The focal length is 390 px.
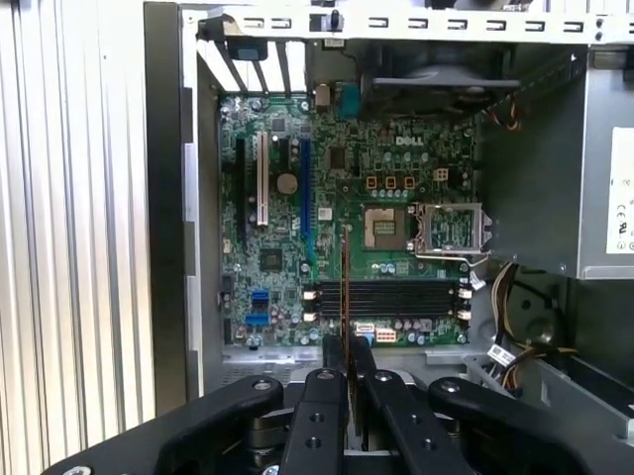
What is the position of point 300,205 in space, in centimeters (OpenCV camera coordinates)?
(-1.7, -3.5, 37.6)

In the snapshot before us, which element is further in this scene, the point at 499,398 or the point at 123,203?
the point at 123,203

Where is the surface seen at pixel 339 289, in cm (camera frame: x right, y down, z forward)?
(2.1, 4.6, 38.1)

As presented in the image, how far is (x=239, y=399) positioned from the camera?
102 mm

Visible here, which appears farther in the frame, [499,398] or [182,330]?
[182,330]

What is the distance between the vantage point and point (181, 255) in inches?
8.85

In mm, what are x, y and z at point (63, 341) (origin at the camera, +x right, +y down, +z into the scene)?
(-261, 103, 398)

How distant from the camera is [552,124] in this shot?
0.883 feet

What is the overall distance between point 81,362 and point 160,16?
349 millimetres

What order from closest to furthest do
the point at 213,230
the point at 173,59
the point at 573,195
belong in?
the point at 173,59, the point at 573,195, the point at 213,230

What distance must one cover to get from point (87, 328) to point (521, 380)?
43.7cm

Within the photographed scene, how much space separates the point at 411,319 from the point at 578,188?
194 mm

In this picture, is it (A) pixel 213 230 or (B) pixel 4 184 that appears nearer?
(A) pixel 213 230

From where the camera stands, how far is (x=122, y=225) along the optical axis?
38.8 centimetres

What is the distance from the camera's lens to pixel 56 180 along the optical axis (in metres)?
0.38

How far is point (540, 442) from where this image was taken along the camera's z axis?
84mm

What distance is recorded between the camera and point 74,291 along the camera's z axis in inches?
15.48

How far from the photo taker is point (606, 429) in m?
0.27

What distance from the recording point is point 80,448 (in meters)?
0.41

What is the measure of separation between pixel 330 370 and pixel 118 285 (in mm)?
338

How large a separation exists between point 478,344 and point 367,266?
146 millimetres

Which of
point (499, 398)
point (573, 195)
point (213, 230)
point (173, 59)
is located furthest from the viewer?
point (213, 230)

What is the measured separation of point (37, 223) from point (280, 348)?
275 millimetres
